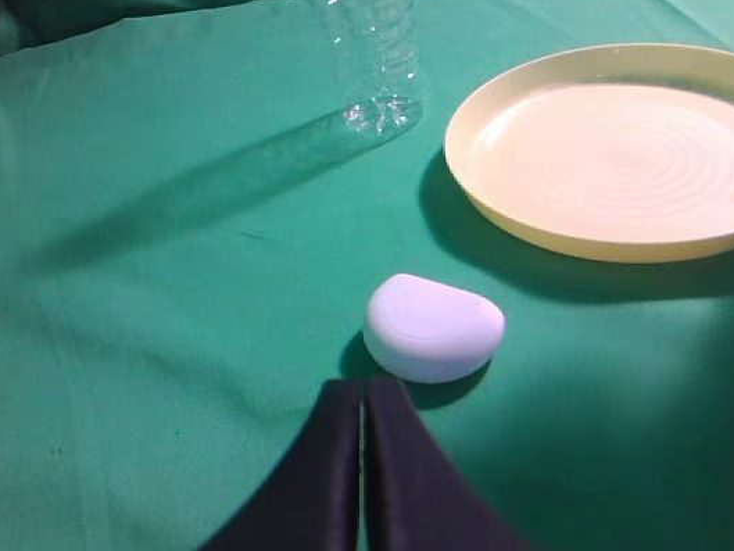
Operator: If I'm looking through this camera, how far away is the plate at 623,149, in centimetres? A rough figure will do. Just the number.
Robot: 37
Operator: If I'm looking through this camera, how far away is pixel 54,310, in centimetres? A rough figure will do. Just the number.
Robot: 38
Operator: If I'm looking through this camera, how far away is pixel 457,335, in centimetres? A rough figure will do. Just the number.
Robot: 27
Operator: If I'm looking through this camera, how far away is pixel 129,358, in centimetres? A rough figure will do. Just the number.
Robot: 34
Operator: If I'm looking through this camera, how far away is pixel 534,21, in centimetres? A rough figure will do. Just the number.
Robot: 49
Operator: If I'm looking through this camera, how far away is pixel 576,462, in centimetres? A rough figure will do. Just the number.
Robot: 25
